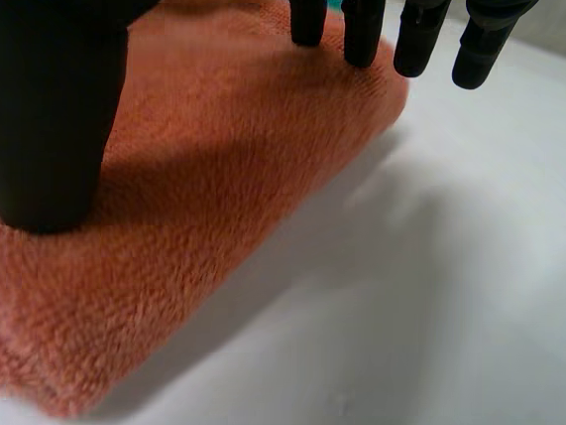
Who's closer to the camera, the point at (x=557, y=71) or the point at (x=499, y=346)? the point at (x=499, y=346)
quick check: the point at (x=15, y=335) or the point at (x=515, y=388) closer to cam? the point at (x=15, y=335)
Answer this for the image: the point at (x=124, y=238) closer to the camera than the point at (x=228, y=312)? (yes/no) yes
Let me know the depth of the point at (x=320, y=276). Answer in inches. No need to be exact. 6 inches
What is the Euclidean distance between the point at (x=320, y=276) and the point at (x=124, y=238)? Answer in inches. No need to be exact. 3 inches
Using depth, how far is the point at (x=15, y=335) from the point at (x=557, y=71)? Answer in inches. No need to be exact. 23 inches
